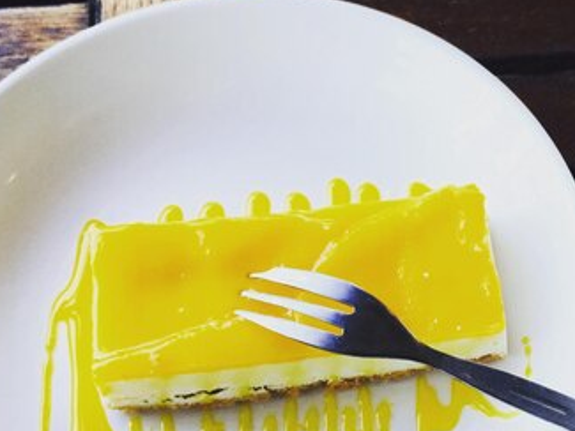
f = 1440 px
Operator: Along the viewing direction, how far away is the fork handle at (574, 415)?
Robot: 37.8 centimetres
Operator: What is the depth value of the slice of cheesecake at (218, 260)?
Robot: 39.8 centimetres
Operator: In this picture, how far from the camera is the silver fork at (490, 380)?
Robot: 38.6 centimetres
